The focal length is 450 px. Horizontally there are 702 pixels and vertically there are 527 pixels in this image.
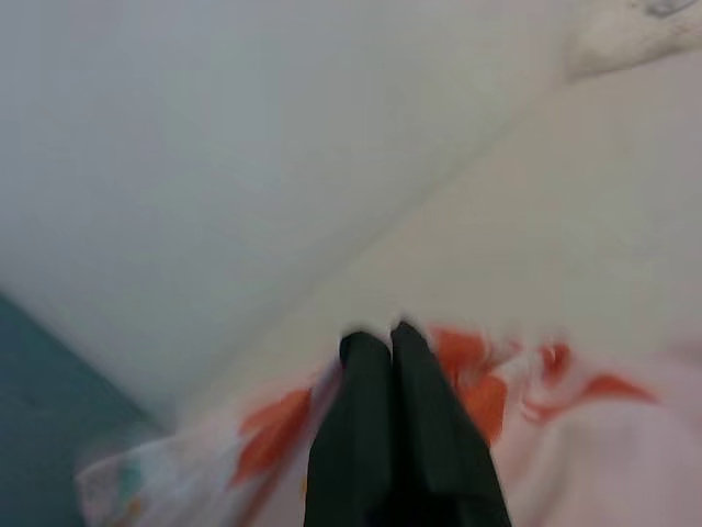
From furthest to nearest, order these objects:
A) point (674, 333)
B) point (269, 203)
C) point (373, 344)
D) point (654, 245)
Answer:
point (269, 203) > point (654, 245) > point (674, 333) > point (373, 344)

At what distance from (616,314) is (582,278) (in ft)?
0.242

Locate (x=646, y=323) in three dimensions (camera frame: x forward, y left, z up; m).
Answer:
(0.454, -0.300, -0.063)

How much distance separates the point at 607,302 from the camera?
1.631 feet

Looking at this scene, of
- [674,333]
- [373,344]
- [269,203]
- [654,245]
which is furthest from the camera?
[269,203]

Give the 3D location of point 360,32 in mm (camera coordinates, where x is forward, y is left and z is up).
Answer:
(856, -12, 442)

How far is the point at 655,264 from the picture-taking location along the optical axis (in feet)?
1.658

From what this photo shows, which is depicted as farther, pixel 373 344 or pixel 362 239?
pixel 362 239

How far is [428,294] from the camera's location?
2.195ft

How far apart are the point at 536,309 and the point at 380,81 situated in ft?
1.880

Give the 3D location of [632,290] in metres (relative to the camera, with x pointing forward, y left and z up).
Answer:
(0.493, -0.310, -0.032)

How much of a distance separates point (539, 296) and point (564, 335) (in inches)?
2.93

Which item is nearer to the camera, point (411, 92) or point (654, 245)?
point (654, 245)

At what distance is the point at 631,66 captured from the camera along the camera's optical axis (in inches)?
36.79

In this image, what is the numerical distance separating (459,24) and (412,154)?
29.5 centimetres

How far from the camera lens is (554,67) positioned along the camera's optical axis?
110.6 cm

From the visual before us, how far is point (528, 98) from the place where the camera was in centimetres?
107.9

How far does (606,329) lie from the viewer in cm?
47.1

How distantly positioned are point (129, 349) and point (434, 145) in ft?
2.400

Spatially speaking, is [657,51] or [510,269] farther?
[657,51]

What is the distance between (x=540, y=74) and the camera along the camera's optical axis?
1087mm

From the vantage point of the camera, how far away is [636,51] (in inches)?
38.28

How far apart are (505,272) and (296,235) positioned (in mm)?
417
